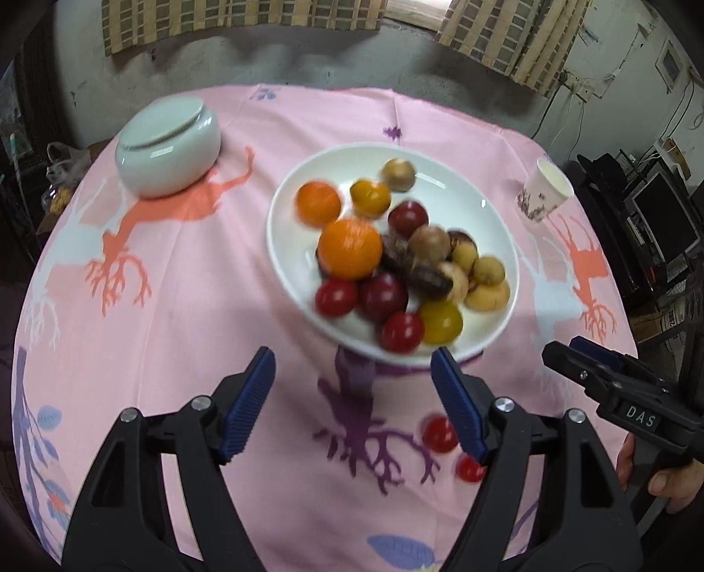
Suppose the orange at (350, 247) stays put and the paper cup is blown away from it. Would the paper cup drift to the right in the photo? Answer: Yes.
Ignoring the half of the frame that the paper cup is missing from, which half remains to look at, left or right? Answer: Right.
When painting this scene from back to front, would the paper cup be painted after the orange at (350, 247)? Answer: No.
Tapping the pink printed cloth at (155, 300) on its right edge sends it which way, toward the centre or away from the centre of the image? Answer: Away from the centre.
Which image direction, right or left, takes a centred tool toward the pink printed cloth at (155, 300)? Answer: Left.
